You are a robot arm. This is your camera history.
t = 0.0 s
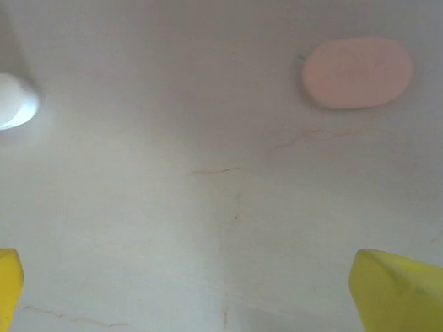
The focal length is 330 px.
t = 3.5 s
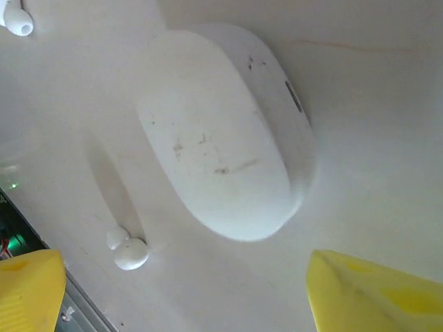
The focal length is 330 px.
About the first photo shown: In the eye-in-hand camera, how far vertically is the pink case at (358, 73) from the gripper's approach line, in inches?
Target offset 1.0 inches up.
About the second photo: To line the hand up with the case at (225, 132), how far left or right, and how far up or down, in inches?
Translate 0.3 inches to the right and 1.6 inches up.
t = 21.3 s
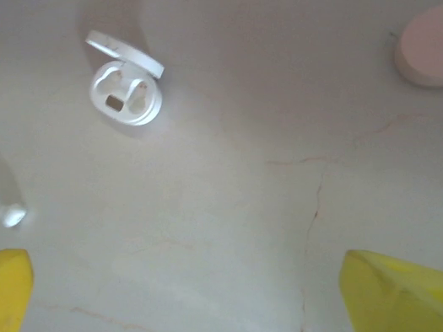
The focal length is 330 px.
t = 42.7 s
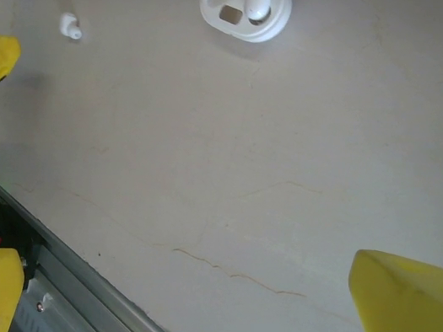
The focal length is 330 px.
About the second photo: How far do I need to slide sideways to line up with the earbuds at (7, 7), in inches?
Estimate: 3.4 inches to the left.
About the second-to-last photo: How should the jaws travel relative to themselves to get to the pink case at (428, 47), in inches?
4.9 inches to the right, 1.7 inches up and 4.3 inches forward, gripper frame.
